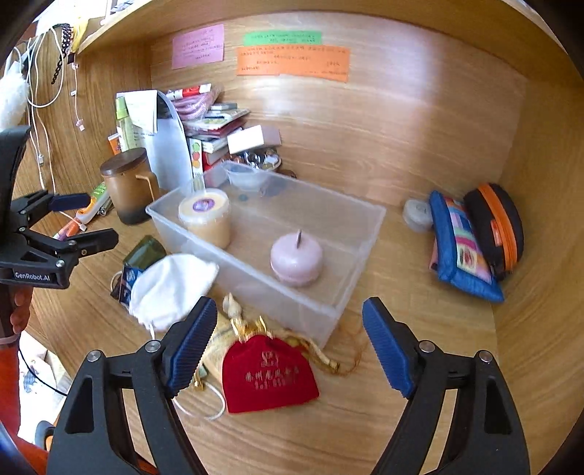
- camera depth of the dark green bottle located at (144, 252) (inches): 9
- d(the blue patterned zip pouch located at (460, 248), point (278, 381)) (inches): 10
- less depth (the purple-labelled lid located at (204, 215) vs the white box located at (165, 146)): purple-labelled lid
